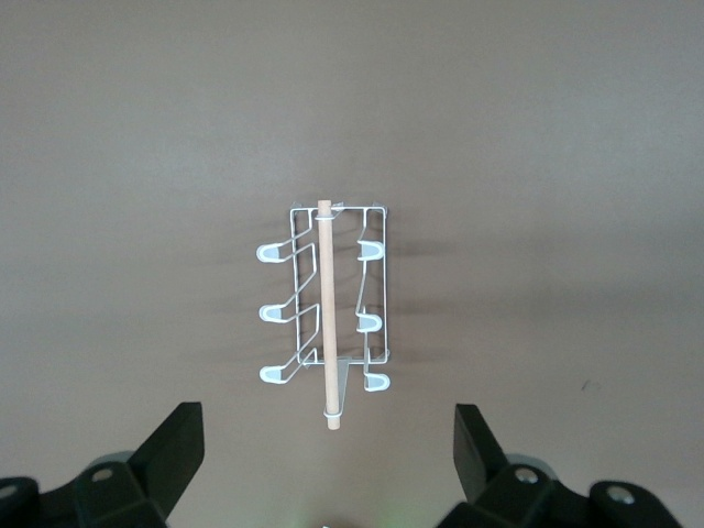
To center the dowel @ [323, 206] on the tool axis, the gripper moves 2 centimeters to the left and 10 centimeters up.
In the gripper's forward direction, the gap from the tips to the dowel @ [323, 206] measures 27 centimeters.
